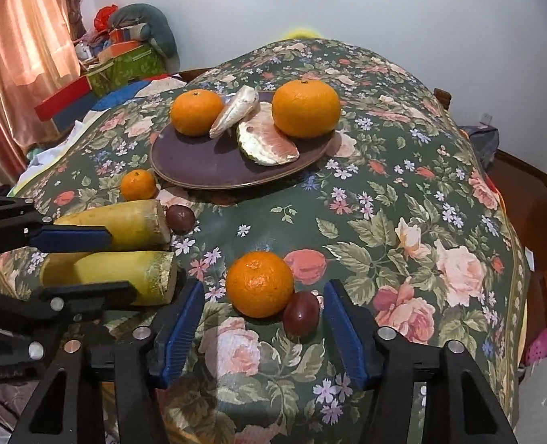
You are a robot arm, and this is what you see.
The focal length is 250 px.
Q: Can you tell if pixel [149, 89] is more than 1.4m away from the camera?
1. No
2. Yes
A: 1
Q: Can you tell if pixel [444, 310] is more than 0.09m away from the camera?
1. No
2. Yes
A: 2
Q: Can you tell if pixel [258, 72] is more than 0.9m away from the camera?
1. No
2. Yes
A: 1
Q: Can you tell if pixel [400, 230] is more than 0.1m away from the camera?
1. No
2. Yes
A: 2
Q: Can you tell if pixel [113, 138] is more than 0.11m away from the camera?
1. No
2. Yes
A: 2
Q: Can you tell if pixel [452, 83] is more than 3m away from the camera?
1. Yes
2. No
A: 2
